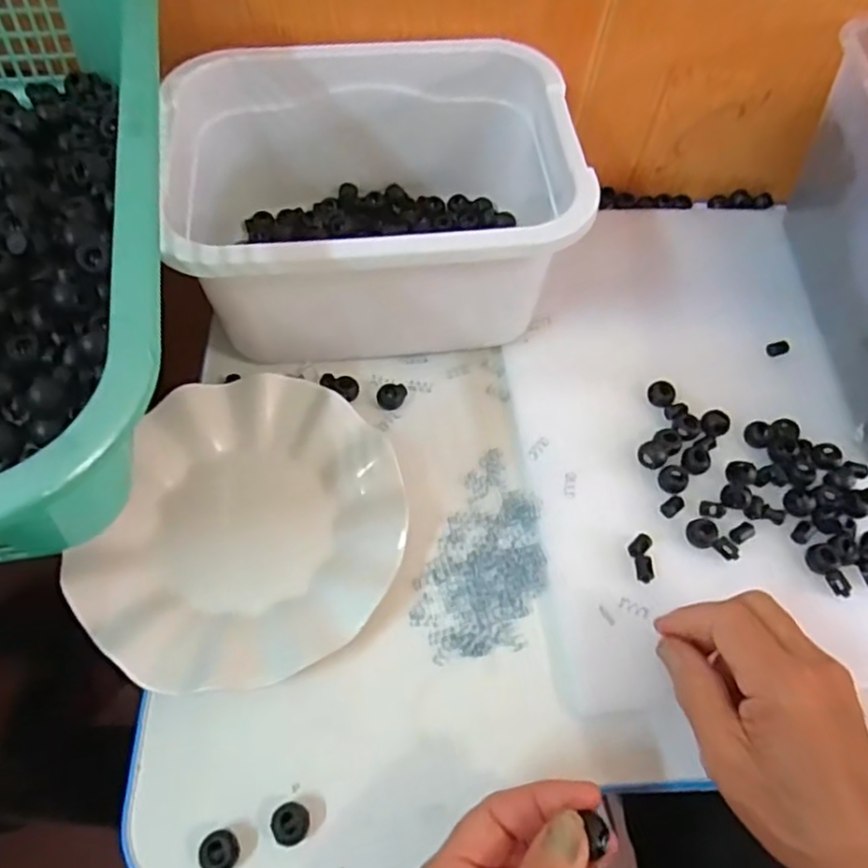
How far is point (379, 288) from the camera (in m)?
0.39
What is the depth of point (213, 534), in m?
0.37
